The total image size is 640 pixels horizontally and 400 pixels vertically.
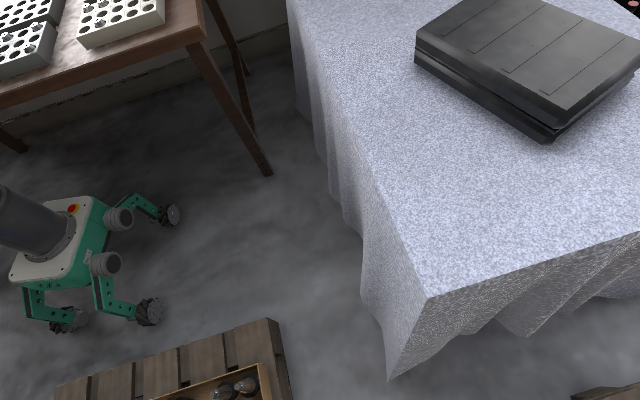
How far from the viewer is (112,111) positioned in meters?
2.062

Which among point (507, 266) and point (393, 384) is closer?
point (507, 266)

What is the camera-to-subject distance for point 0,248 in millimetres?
1683

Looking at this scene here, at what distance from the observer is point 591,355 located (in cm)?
102.7

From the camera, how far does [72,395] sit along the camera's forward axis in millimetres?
1117

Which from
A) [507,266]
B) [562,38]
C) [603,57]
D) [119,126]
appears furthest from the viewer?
[119,126]

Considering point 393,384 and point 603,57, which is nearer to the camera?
point 603,57

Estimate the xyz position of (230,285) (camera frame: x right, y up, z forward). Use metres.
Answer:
(-0.379, -0.362, 1.358)

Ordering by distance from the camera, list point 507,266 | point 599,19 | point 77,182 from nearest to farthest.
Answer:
point 507,266 → point 599,19 → point 77,182

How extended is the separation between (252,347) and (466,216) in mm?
851

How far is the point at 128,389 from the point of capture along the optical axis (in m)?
1.093

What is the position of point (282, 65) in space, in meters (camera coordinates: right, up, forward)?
(-0.231, 0.830, 1.977)

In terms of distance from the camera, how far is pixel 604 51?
57.4 centimetres

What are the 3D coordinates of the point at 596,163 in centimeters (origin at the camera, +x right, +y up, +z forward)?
(49.9, 6.6, 57.8)

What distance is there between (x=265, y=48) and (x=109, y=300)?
64.37 inches

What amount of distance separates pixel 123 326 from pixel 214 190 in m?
0.705

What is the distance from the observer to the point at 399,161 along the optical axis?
0.654 meters

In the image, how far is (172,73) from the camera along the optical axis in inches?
78.81

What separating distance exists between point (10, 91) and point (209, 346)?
3.184 feet

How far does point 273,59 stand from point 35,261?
1.587 meters

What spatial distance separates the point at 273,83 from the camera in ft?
6.278

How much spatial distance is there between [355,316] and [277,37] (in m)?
1.690

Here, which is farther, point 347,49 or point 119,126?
point 119,126
